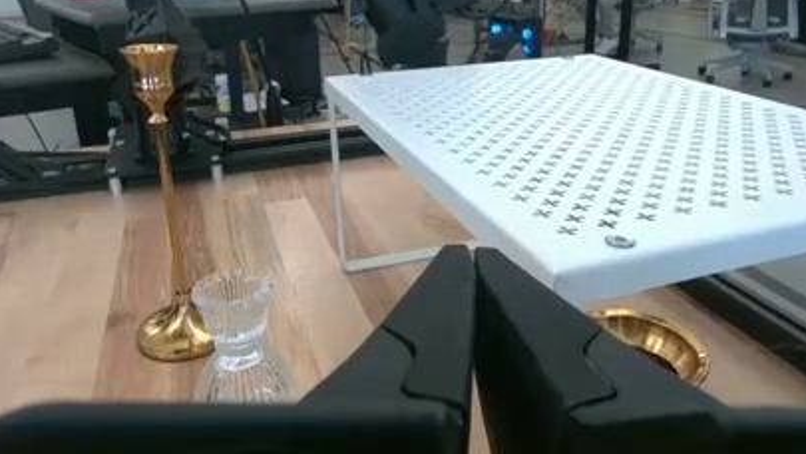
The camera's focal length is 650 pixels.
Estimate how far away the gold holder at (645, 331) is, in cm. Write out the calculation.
Physical size ~ 6.8 cm
Opposite edges: (611, 309), (707, 369)
Apparent size = sqrt((707 - 611)**2 + (369 - 309)**2) = 113 px
Depth = focal length * physical size / apparent size = 650 * 6.8 / 113 = 39.1 cm
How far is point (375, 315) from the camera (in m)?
0.447
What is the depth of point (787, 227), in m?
0.214
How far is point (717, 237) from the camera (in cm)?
20.6
